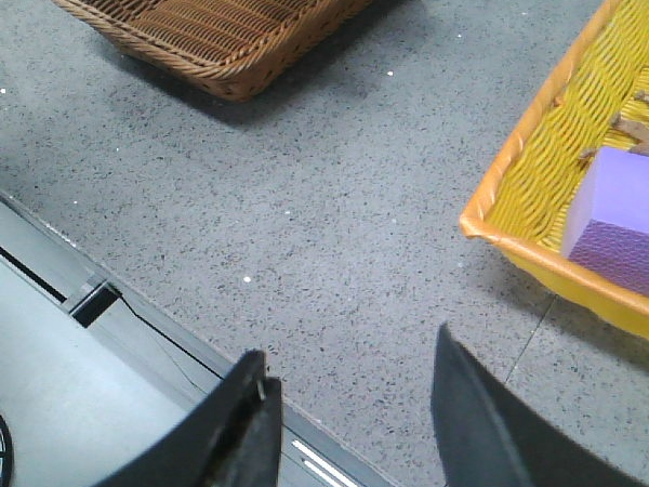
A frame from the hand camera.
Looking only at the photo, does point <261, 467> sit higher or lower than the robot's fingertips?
lower

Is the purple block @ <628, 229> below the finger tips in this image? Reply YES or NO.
NO

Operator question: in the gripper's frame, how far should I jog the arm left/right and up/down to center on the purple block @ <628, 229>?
14.5 cm right and 2.3 cm down

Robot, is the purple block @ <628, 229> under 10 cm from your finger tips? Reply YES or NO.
NO

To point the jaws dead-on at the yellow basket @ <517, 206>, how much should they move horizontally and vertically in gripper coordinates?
10.3 cm right and 2.5 cm down

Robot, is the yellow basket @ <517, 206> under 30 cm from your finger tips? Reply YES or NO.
YES

